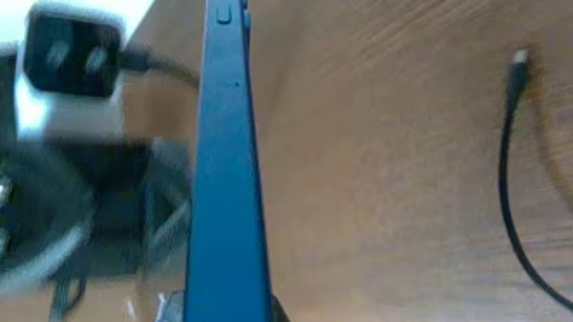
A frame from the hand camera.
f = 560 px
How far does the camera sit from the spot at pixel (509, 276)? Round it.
about 34 cm
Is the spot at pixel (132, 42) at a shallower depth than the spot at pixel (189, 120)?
no
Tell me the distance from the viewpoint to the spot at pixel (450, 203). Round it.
about 37 cm
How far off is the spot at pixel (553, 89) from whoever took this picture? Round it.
about 30 cm
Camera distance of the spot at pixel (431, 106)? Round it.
about 37 cm
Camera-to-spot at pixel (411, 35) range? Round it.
about 38 cm
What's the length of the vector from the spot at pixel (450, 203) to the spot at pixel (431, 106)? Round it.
about 6 cm
